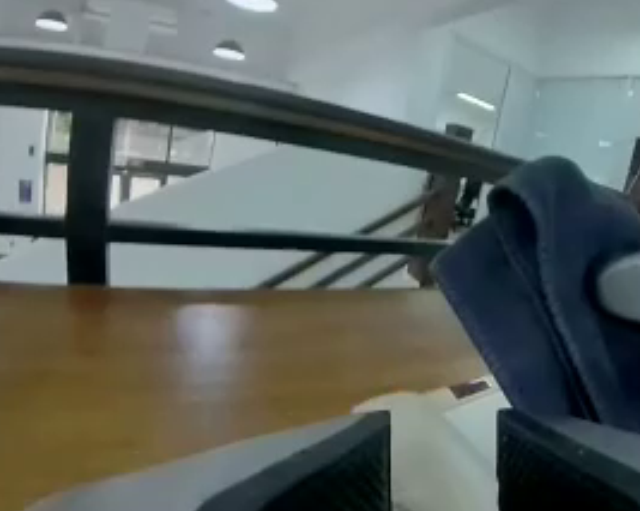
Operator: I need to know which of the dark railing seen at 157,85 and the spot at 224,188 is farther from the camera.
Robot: The spot at 224,188
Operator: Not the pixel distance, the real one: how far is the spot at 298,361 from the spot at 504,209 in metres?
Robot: 0.32 metres
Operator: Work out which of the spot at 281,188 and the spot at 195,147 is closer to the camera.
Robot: The spot at 281,188
